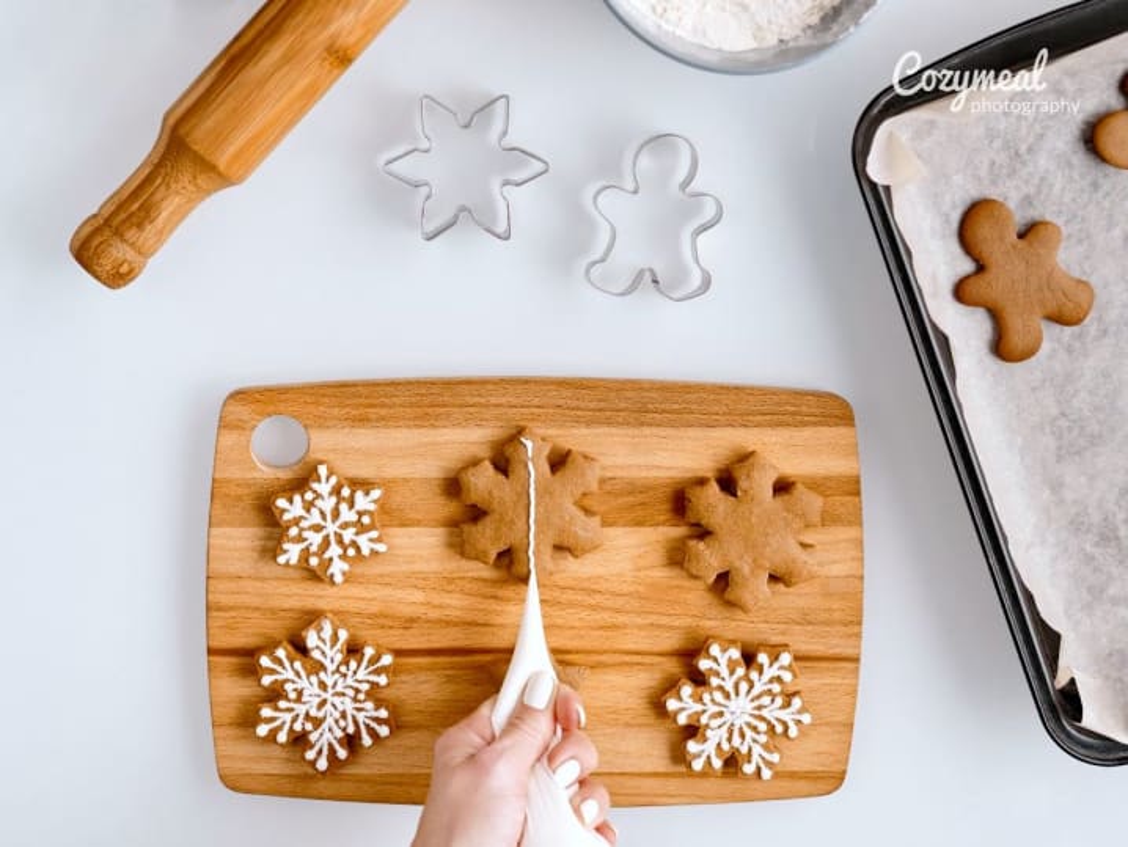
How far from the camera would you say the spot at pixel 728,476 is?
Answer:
856 mm
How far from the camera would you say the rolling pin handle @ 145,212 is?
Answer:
806 mm
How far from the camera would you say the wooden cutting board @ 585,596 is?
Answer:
857 mm
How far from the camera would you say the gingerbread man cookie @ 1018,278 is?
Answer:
819 mm
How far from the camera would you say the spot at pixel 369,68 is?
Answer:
857 mm
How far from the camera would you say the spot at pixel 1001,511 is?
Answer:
839 mm
